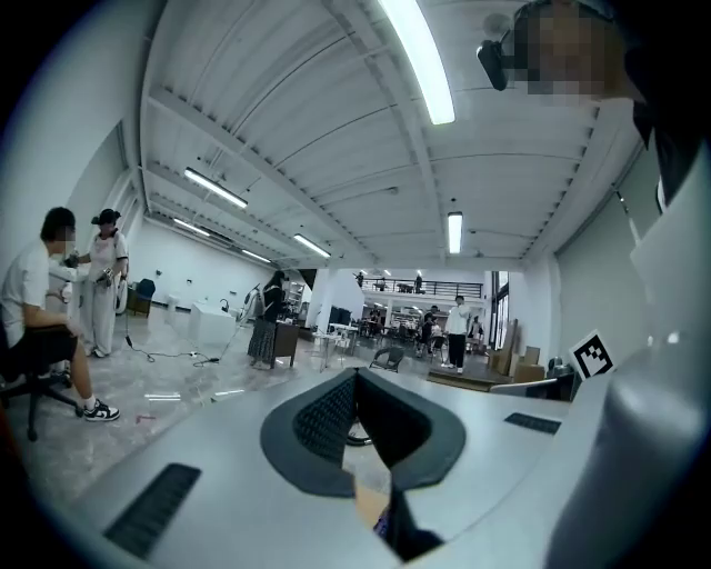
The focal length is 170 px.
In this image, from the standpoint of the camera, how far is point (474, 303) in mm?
5104

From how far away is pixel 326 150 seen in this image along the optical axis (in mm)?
1683

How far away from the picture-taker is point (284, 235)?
13.913ft

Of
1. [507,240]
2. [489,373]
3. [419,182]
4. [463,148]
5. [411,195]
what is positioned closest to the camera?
[463,148]

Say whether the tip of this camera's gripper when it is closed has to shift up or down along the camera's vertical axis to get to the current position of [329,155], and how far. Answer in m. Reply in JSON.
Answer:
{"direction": "up", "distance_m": 1.678}

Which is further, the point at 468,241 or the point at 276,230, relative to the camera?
the point at 276,230

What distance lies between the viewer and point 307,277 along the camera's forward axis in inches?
209.37

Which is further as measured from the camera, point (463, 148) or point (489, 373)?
point (489, 373)

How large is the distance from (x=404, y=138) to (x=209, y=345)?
4.238 m

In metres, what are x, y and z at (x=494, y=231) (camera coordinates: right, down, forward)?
(2.505, -0.987, 2.384)

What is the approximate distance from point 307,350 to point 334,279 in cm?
219.9

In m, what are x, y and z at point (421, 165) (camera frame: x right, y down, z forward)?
(0.720, -1.295, 1.477)

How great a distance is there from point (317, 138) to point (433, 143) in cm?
127.4

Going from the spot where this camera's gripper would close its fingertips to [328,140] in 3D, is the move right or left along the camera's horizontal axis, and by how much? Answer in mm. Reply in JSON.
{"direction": "left", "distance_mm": 291}

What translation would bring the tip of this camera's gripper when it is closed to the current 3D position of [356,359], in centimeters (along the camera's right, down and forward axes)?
(6.0, 179.3, 398.8)

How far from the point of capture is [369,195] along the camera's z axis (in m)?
2.367

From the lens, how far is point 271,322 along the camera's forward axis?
2420 mm

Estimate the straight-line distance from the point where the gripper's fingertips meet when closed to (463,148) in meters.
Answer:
2.222

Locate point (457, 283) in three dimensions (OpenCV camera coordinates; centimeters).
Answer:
(350.0, -11.4, 515.5)

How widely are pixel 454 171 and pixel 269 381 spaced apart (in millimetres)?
3563

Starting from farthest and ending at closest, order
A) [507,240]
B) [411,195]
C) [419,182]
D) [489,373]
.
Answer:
[489,373] > [507,240] > [411,195] > [419,182]

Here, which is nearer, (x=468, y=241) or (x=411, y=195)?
(x=411, y=195)

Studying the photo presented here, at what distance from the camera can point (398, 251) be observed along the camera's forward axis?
13.377ft

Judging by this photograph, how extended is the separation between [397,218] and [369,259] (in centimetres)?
193.8

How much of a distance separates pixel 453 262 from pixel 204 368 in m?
5.055

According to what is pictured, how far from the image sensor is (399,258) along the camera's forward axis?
4469mm

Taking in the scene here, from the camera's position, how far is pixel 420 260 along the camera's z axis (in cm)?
414.9
